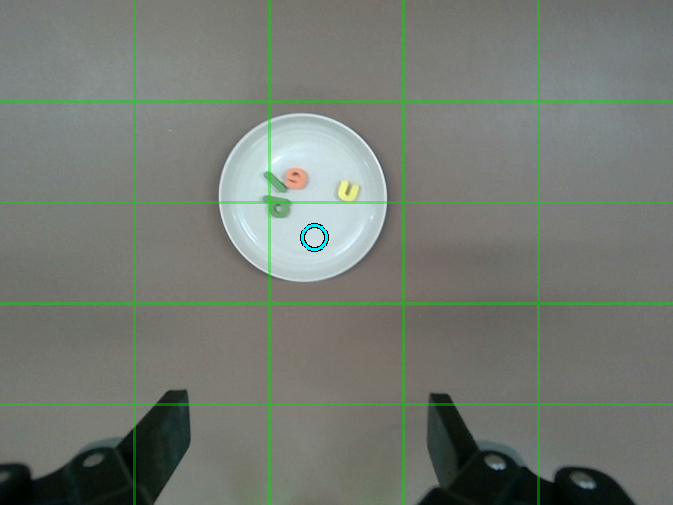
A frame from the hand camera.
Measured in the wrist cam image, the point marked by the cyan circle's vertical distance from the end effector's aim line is 0.040 meters up.
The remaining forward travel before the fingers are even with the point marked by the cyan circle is 0.358 meters.
